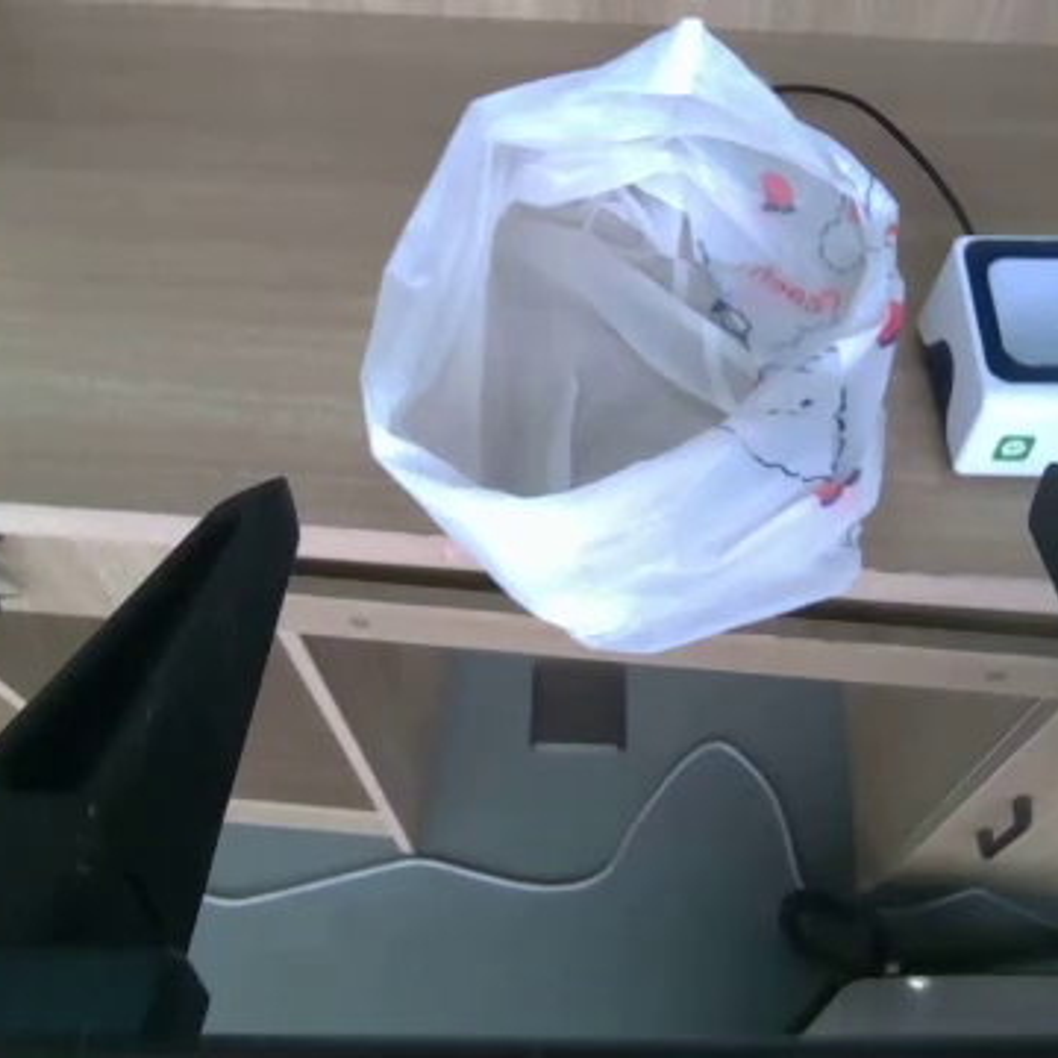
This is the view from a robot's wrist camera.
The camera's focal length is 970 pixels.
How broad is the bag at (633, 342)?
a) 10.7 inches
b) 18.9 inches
a) 10.7 inches
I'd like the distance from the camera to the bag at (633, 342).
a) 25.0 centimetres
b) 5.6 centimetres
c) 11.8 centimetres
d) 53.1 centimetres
d) 53.1 centimetres
